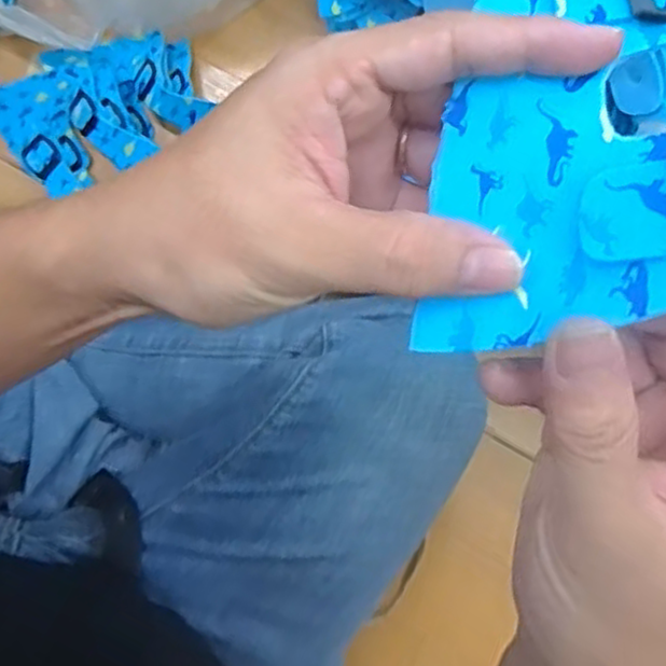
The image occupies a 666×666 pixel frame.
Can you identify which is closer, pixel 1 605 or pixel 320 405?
pixel 1 605

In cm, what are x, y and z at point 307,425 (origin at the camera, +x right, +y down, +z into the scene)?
(-1.4, 5.0, 49.1)

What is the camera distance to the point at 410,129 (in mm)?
215

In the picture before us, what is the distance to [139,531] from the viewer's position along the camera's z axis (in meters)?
0.514

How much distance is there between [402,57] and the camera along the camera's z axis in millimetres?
179

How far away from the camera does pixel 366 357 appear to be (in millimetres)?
490

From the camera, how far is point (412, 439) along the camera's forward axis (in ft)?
1.602

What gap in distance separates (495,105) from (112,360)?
44.9 centimetres

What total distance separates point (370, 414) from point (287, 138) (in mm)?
316

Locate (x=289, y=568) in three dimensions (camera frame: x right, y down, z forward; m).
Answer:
(-0.025, 0.133, 0.501)

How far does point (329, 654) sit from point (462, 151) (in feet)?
1.380

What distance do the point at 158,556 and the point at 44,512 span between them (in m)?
0.108

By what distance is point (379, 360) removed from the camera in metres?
0.488

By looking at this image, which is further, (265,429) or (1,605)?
(265,429)

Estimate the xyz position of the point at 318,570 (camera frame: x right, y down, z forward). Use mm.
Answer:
(-7, 135, 504)

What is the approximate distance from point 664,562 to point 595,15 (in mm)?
136

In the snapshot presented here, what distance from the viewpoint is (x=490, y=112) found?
0.190 m

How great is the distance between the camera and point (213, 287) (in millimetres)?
192

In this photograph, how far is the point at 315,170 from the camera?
0.622 feet
